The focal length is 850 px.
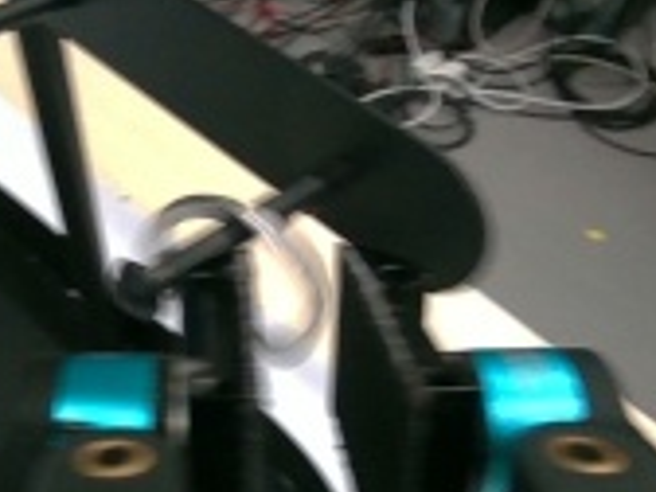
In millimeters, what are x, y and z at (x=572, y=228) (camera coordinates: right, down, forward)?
(388, -26, 1449)

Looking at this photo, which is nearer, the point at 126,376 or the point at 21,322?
the point at 126,376

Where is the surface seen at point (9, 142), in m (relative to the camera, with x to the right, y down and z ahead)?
(-0.151, -0.049, 0.389)

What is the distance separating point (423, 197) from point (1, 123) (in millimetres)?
326

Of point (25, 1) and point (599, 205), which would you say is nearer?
point (25, 1)

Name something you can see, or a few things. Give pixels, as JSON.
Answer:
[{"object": "ring clip", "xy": [306, 275]}]

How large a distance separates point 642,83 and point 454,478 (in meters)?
1.682

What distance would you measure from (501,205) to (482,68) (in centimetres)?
32.5

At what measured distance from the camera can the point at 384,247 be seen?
126 mm

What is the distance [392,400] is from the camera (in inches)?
3.40

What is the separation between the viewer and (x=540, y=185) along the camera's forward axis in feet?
4.935

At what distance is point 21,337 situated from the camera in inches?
12.41

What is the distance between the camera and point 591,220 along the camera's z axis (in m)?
1.464

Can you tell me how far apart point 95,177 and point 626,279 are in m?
1.152

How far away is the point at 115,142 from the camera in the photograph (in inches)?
16.28

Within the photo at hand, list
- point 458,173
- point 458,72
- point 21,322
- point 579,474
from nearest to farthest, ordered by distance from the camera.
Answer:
point 579,474, point 458,173, point 21,322, point 458,72

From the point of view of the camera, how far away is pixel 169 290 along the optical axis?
93mm

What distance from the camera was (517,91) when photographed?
5.346 feet
